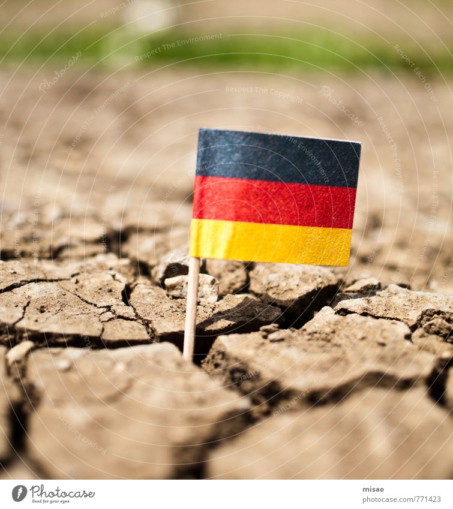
Could you tell me the width of the miniature paper flag at (274, 198)? Give it in centimetres. Just the number.
3.4
What is the Euclidean distance between the miniature paper flag at (274, 198) and the wooden toothpick stick at (191, 308)? Give it in centimetres. Just the number.
2.9
